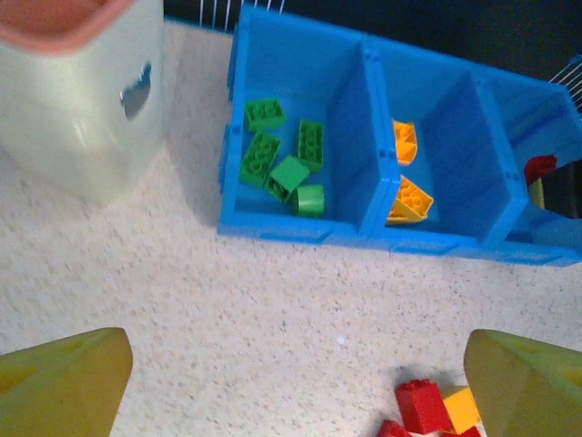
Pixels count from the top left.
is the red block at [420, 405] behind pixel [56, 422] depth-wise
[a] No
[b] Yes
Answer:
[b] Yes
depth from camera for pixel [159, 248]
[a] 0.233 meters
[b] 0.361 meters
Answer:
[b] 0.361 meters
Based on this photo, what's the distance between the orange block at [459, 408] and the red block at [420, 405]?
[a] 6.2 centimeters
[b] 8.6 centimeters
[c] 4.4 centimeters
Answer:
[c] 4.4 centimeters
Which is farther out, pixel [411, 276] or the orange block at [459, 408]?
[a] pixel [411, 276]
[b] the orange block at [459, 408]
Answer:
[a] pixel [411, 276]
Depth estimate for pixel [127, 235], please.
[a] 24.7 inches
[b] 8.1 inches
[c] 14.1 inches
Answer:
[c] 14.1 inches
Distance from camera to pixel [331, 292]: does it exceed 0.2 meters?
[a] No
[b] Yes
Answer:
[b] Yes
